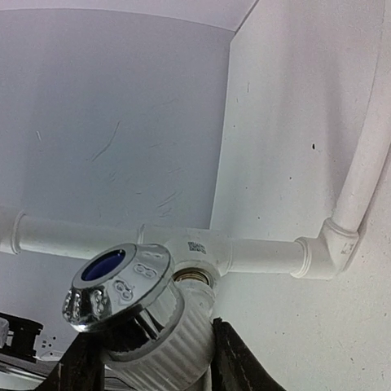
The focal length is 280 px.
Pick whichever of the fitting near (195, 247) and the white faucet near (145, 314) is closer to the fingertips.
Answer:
the white faucet
